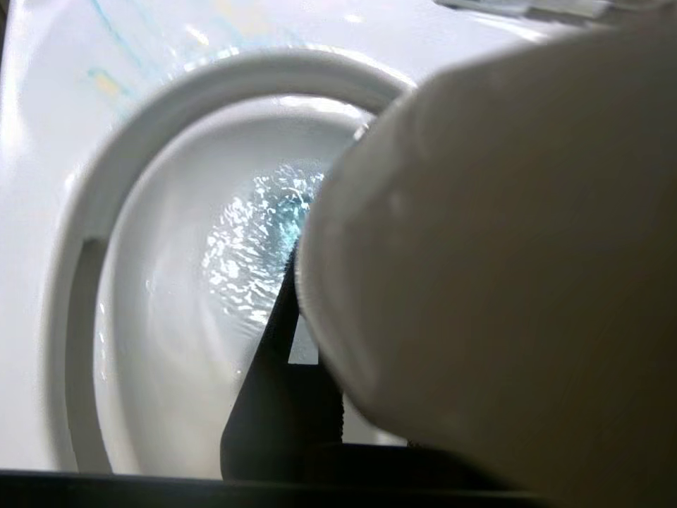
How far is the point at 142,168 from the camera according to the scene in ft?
1.072

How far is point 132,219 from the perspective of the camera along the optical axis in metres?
0.342

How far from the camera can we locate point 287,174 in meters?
0.420

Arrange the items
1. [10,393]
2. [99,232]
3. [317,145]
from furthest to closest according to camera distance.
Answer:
1. [317,145]
2. [99,232]
3. [10,393]

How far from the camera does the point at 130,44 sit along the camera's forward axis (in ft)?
0.893

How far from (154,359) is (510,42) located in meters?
0.350

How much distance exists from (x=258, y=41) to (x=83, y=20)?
10.8 centimetres

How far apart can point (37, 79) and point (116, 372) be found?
0.208 m

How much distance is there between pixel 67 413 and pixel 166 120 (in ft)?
0.671

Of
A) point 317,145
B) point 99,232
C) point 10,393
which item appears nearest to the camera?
point 10,393

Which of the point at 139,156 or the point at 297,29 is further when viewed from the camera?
the point at 139,156

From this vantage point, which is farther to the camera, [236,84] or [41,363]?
[236,84]

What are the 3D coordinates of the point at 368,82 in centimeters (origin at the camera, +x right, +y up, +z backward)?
(2.0, 11.3, -29.7)

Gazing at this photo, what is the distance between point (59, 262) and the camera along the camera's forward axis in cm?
27.4

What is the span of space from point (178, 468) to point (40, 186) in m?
0.235

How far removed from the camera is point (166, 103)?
29.0 centimetres

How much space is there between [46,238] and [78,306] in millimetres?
54

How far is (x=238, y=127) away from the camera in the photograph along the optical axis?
1.141ft

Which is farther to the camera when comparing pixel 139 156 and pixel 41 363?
pixel 139 156

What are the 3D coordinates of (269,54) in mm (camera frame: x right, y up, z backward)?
(-43, 124, -279)

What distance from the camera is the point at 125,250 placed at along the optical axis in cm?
34.3

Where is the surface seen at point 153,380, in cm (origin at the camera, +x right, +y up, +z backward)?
(-15.2, -10.3, -36.6)

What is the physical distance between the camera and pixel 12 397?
262 millimetres
